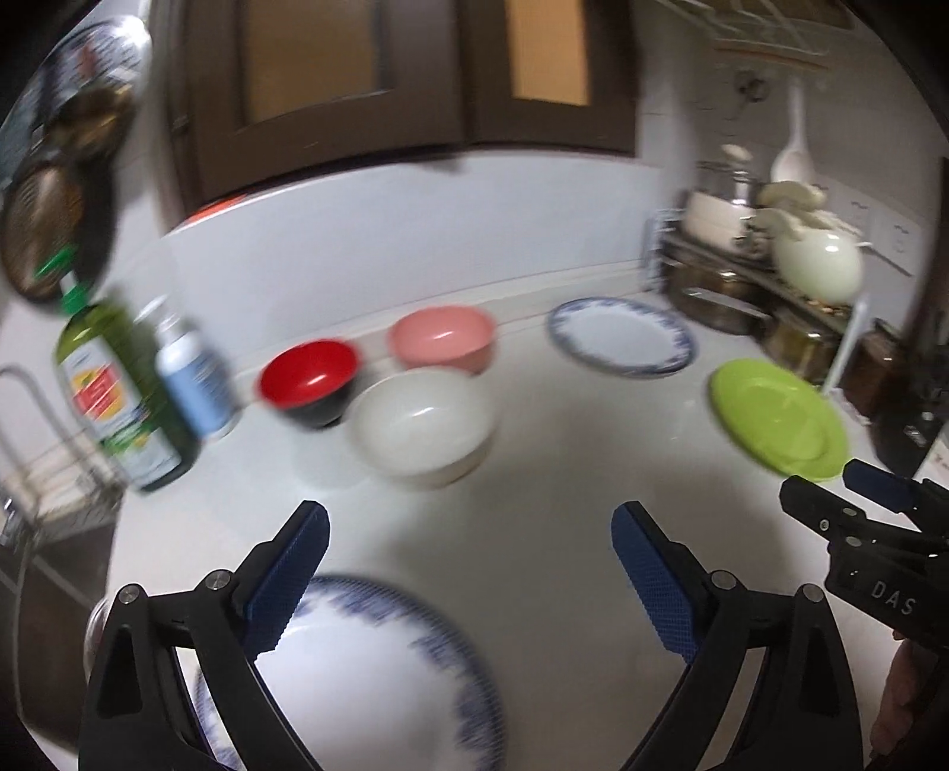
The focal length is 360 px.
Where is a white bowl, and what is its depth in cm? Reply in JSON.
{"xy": [423, 426], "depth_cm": 35.3}
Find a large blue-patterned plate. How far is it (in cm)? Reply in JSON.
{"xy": [630, 338], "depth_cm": 47.6}
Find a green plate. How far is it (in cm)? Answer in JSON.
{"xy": [769, 410], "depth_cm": 34.1}
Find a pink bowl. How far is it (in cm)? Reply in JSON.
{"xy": [446, 335], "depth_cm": 45.7}
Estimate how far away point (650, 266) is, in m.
0.57
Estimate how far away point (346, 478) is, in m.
0.32
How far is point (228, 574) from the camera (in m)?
0.07
